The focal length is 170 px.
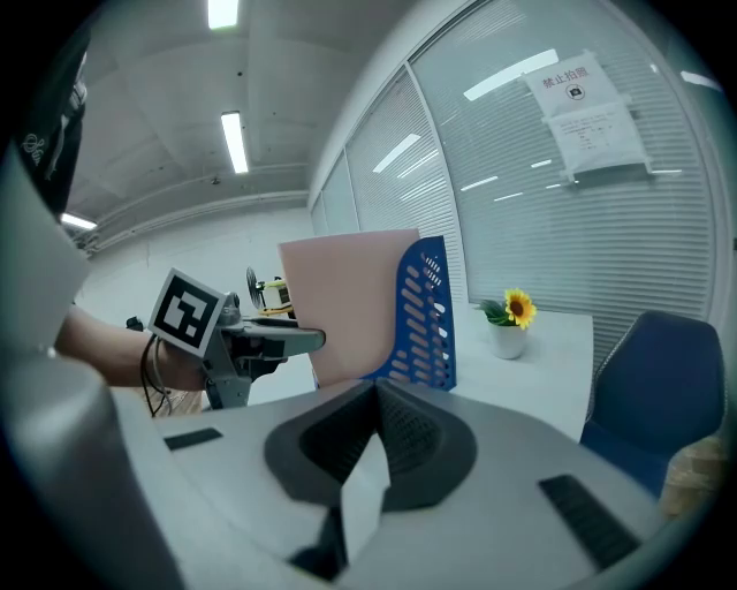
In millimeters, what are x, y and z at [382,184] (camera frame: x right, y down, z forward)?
(63, -847, 1215)

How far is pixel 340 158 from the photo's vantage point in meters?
1.696

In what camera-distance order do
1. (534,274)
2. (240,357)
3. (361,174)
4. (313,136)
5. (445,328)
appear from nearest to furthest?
(240,357), (445,328), (534,274), (361,174), (313,136)

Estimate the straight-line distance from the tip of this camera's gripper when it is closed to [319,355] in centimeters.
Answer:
13.8

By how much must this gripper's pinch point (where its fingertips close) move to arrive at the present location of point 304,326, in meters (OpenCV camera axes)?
(-0.085, -0.010, 0.109)

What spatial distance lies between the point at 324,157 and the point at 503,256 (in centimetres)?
260.6

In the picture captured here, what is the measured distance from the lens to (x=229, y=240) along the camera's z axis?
276.7cm

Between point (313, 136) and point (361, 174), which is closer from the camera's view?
point (361, 174)

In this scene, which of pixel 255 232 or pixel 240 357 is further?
pixel 255 232

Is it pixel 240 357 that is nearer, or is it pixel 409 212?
pixel 240 357

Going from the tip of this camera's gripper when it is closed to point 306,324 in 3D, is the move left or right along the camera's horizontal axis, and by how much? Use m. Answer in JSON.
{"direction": "left", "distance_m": 0.082}

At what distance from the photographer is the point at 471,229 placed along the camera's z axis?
75.4 centimetres

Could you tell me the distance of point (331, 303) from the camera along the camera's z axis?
0.227 meters

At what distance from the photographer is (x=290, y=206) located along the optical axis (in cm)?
328.5

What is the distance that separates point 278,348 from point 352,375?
0.385 ft

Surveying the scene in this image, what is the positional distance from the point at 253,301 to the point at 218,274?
3.505 feet

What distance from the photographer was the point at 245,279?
293.7 centimetres

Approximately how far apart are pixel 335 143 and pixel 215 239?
293.1cm

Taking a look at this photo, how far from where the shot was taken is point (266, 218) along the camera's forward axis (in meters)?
3.070

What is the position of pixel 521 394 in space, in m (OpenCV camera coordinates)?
(0.280, 0.192, 0.245)

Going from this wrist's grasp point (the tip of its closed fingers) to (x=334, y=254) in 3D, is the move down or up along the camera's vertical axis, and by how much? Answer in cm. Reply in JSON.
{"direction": "up", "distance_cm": 10.5}

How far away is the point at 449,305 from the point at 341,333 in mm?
195

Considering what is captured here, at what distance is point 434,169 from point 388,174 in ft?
1.435

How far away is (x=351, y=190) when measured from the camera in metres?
1.633

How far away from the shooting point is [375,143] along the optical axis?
3.744ft

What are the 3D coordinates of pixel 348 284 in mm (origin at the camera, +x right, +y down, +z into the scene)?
(-36, -14, 233)

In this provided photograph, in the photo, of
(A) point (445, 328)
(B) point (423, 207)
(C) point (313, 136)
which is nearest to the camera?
(A) point (445, 328)
